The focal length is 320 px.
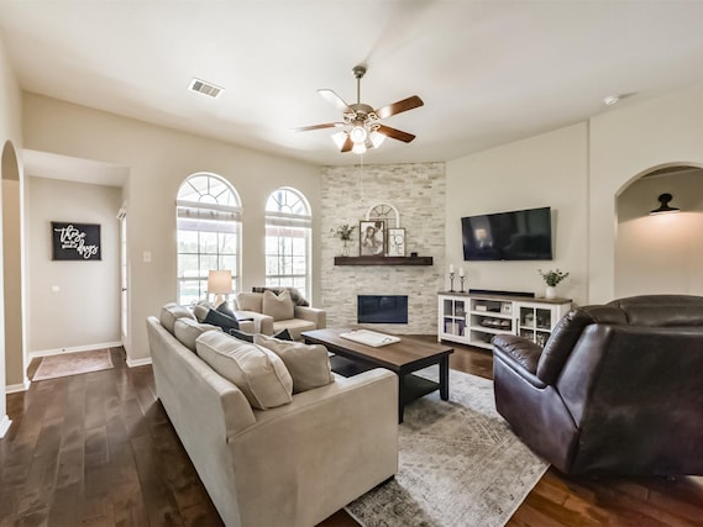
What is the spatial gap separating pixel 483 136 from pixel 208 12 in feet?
12.4

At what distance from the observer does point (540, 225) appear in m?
4.58

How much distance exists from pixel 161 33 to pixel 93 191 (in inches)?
128

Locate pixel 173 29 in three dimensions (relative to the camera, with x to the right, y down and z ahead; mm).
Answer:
(-1368, -1804, 2449)

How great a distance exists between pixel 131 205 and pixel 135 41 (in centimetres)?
205

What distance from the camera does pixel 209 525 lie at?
1.58 meters

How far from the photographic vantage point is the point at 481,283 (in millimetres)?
5341

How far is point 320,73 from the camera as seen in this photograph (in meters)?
3.06

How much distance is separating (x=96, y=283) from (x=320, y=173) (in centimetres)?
395

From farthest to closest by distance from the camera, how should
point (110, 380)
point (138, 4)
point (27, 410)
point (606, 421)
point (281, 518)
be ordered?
point (110, 380) → point (27, 410) → point (138, 4) → point (606, 421) → point (281, 518)

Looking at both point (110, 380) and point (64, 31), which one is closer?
point (64, 31)

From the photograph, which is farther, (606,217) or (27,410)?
(606,217)

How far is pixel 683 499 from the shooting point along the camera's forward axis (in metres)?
1.81

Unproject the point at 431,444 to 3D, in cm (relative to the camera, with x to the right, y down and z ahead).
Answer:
(56, 128, 229)

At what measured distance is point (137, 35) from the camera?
252cm

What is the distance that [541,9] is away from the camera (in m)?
2.31

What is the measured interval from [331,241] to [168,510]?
4.63m

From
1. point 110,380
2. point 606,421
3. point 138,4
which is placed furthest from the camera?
point 110,380

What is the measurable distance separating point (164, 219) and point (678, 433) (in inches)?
202

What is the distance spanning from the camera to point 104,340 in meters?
4.78

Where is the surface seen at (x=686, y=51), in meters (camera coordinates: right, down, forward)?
(2.86, -1.82, 2.84)

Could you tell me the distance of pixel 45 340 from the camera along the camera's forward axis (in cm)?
432

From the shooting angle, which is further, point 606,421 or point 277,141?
point 277,141
